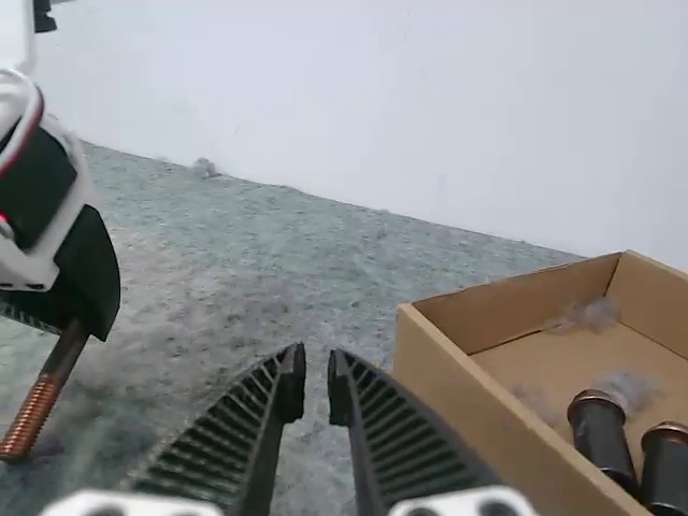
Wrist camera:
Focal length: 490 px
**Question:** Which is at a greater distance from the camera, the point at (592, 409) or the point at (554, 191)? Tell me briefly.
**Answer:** I'd go with the point at (554, 191).

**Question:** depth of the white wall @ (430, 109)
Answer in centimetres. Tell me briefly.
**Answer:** Maybe 38.6 cm.

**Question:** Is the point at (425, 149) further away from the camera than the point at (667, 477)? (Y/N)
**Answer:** Y

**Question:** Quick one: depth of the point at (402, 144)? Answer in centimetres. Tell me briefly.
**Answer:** I'd say 40.7 cm.

